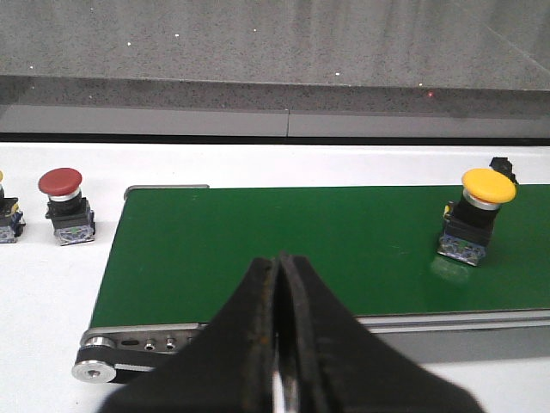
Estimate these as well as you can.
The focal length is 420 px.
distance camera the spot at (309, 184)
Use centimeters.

Depth: 54.3 centimeters.

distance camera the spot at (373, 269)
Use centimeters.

Depth: 34.7 centimeters.

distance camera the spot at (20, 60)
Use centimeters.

Depth: 54.9 centimeters.

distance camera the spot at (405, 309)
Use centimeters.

Depth: 31.9 centimeters.

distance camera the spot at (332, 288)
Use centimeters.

Depth: 32.9 centimeters.

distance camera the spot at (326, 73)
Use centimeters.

Depth: 57.8 centimeters.

